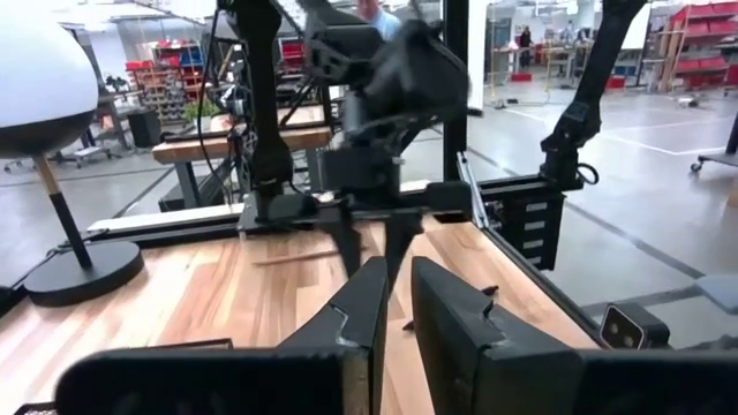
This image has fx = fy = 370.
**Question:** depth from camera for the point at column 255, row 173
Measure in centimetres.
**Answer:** 67.0 centimetres

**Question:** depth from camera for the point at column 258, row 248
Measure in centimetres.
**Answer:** 65.5 centimetres

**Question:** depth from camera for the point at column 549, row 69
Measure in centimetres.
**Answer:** 509.0 centimetres

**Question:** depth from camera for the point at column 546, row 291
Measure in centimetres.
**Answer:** 47.8 centimetres

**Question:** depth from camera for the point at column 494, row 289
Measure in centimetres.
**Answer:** 48.4 centimetres

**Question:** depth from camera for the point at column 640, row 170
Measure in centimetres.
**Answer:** 332.0 centimetres

